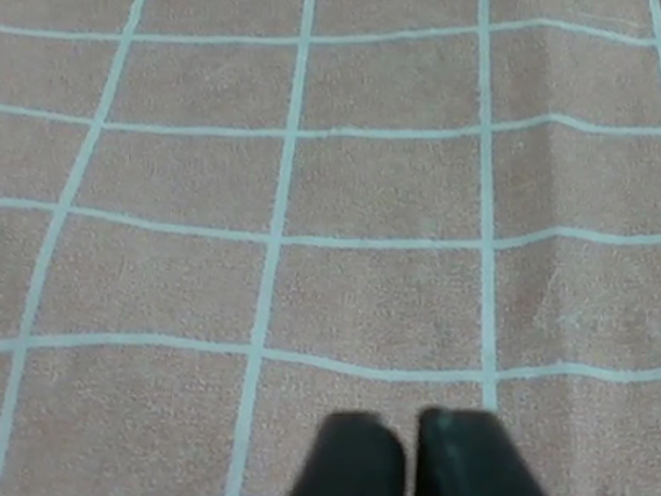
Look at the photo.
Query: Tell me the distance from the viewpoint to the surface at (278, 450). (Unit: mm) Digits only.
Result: 287
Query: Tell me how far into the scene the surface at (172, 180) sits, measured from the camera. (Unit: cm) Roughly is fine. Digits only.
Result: 35
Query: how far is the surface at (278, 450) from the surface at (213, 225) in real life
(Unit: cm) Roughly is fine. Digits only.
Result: 7
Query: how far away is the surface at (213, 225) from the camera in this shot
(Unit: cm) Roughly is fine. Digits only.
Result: 34
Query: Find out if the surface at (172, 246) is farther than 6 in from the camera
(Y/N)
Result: Y
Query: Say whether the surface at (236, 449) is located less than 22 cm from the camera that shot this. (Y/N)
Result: N
